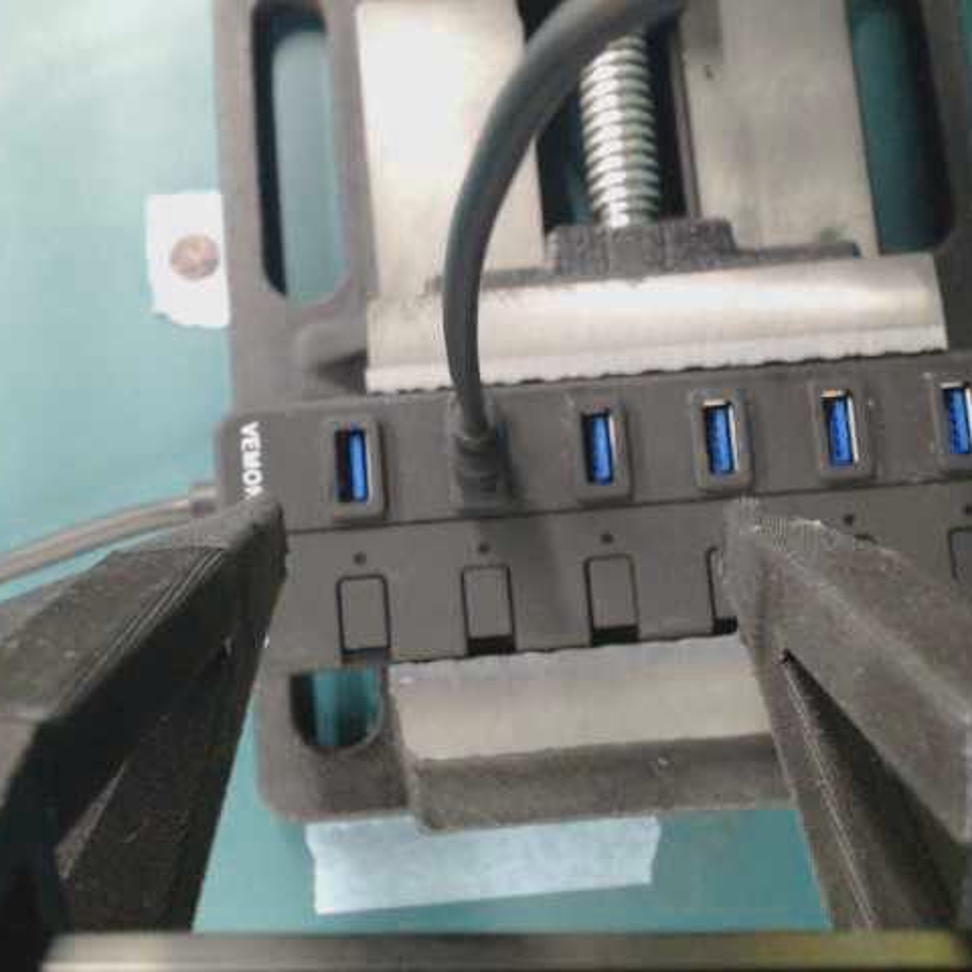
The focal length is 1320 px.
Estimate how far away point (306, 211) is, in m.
0.286
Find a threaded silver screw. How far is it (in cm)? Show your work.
Location: (624, 177)
Edges: (583, 135), (655, 128)
Span in pixels = √((655 - 583)² + (135 - 128)²) = 72 px
True span ≈ 1.3 cm
Distance from the camera = focal length × true span / span in pixels = 1320 × 1.3 / 72 = 23.8 cm
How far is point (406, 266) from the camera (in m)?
0.253
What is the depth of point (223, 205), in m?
0.277
